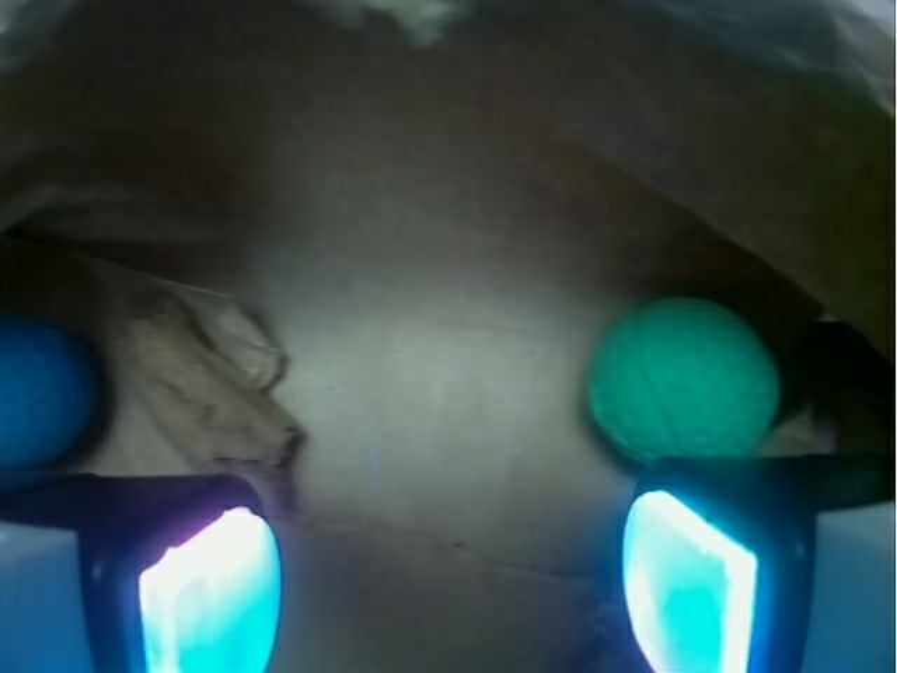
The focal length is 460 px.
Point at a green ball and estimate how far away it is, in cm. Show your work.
Location: (683, 380)
Endpoints: (584, 384), (780, 373)
Apparent size = sqrt((780 - 584)^2 + (384 - 373)^2) = 196 px
Real size ≈ 4.1 cm
Depth = focal length * real size / apparent size = 460 * 4.1 / 196 = 9.6 cm
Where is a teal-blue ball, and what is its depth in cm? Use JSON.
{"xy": [41, 394], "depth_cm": 10.5}
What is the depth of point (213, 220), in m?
0.131
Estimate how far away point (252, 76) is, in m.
0.095
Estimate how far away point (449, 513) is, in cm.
12.5
